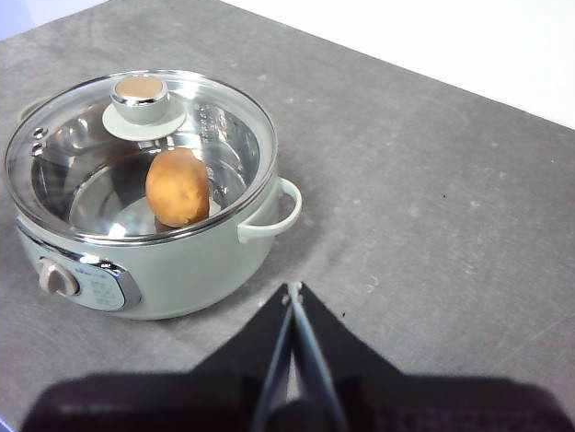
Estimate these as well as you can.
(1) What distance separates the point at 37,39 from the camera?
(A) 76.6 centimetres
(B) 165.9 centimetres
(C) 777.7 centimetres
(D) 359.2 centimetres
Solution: (A) 76.6 centimetres
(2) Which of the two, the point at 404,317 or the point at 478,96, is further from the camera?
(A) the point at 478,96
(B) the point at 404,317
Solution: (A) the point at 478,96
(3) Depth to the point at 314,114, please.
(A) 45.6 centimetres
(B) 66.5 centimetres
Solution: (B) 66.5 centimetres
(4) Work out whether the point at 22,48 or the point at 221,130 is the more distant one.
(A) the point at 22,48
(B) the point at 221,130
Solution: (A) the point at 22,48
